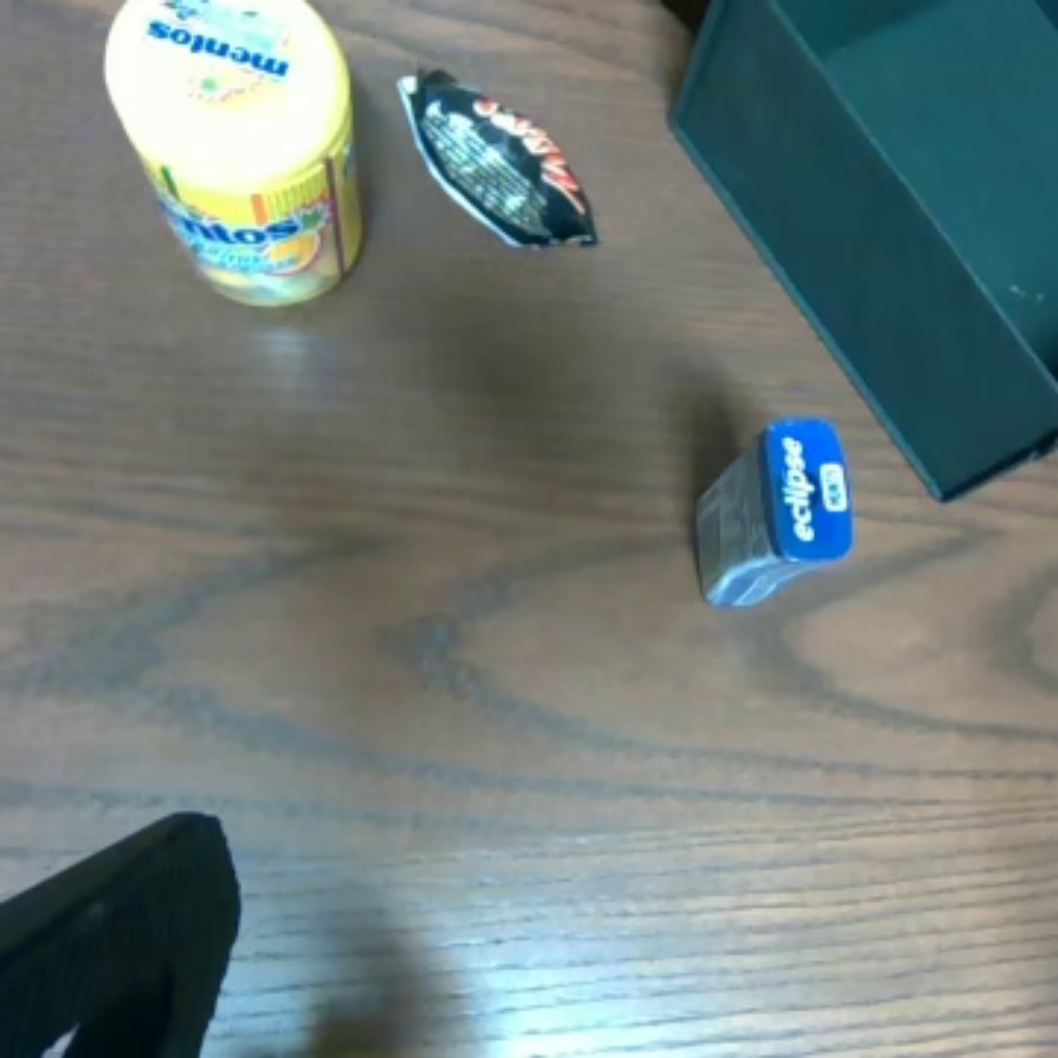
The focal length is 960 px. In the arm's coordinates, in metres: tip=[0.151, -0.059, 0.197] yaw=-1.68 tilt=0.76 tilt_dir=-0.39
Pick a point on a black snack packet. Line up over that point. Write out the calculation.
Black snack packet: pixel (492, 157)
Going straight down, the gripper lands at: (484, 817)
Gap right in the image ≈ -0.012 m
Gap up in the image ≈ 0.217 m
Image right, in the arm's axes = (cos(yaw), sin(yaw)) = (cos(-1.68), sin(-1.68)) = (-0.109, -0.994)
Image up, in the arm's axes = (-sin(yaw), cos(yaw)) = (0.994, -0.109)
Move = gap right · image right + gap up · image up = -0.012 · (-0.109, -0.994) + 0.217 · (0.994, -0.109) = (0.217, -0.012) m
Target = tip + move = (0.151, -0.059) + (0.217, -0.012) = (0.368, -0.071) m
Distance to move = √(0.217² + (-0.012)²) = 0.217 m
Lined up to begin with (within 0.02 m)? 0.217 ≥ 0.02, so no
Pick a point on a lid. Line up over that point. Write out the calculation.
Lid: pixel (224, 69)
Going straight down, the gripper lands at: (484, 817)
Gap right in the image ≈ -0.081 m
Gap up in the image ≈ 0.175 m
Image right, in the arm's axes = (cos(yaw), sin(yaw)) = (cos(-1.68), sin(-1.68)) = (-0.109, -0.994)
Image up, in the arm's axes = (-sin(yaw), cos(yaw)) = (0.994, -0.109)
Move = gap right · image right + gap up · image up = -0.081 · (-0.109, -0.994) + 0.175 · (0.994, -0.109) = (0.183, 0.061) m
Target = tip + move = (0.151, -0.059) + (0.183, 0.061) = (0.334, 0.002) m
Distance to move = √(0.183² + 0.061²) = 0.193 m
Lined up to begin with (within 0.02 m)? 0.193 ≥ 0.02, so no
